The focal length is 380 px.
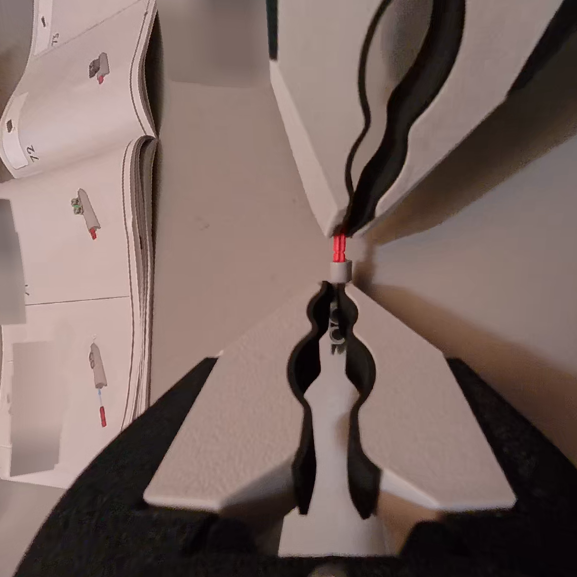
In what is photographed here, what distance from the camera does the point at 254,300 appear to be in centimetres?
18.4

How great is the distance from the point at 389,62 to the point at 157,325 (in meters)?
0.168

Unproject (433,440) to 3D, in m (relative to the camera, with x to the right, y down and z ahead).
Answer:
(0.029, 0.030, 0.070)

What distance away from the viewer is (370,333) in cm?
10.3

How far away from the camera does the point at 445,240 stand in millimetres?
145

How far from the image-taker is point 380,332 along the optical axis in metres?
0.103

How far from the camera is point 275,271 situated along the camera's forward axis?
7.13 inches

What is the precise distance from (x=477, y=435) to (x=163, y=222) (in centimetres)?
19.7

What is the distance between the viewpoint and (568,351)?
0.381 ft

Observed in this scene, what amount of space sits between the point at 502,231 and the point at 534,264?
0.017 metres

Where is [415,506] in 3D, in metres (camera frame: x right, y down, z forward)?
(0.022, 0.037, 0.060)

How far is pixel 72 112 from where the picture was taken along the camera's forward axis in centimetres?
25.9

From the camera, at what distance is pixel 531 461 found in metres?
0.063

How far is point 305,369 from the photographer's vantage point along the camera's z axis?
0.335ft

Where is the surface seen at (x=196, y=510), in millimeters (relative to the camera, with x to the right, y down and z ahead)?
(-15, 37, 62)
